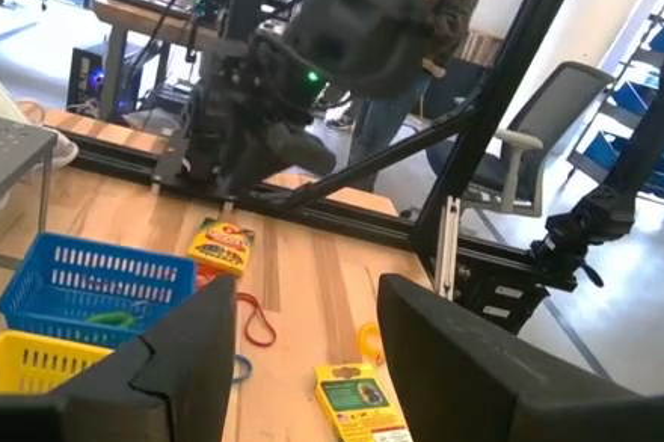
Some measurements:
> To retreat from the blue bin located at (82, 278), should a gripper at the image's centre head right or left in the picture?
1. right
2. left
1
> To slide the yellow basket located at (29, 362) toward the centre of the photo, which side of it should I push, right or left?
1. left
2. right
1
